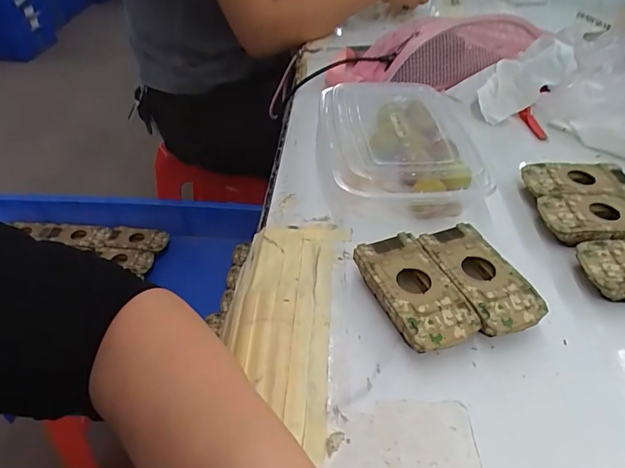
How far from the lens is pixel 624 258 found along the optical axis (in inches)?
13.12

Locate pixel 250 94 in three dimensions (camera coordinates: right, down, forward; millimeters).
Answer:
(-114, -259, 827)

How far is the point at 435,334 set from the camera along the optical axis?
0.930ft

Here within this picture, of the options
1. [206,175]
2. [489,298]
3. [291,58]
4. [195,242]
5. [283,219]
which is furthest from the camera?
[206,175]

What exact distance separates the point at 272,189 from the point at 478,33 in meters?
0.40

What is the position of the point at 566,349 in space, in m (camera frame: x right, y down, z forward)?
(0.174, 0.079, 0.301)

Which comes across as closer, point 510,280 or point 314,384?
point 314,384

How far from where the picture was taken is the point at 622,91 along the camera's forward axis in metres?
0.44

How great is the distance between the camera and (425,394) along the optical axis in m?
0.28

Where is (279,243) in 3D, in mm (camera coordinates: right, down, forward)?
(-28, 8, 375)

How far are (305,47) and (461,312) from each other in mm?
539

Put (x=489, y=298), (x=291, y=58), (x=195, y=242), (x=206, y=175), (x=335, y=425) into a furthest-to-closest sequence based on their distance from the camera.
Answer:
(x=206, y=175) > (x=195, y=242) > (x=291, y=58) > (x=489, y=298) > (x=335, y=425)

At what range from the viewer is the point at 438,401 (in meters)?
0.27

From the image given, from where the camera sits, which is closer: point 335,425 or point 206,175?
point 335,425

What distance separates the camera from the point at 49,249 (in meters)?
0.28

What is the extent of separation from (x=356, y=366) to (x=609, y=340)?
181mm

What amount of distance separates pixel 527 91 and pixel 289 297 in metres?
0.40

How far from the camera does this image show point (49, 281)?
0.28 m

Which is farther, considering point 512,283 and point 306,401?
point 512,283

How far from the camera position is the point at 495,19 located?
1.893 ft

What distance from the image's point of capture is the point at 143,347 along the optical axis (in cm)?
25.6

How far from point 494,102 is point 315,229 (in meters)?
0.31

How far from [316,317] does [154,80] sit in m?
0.72
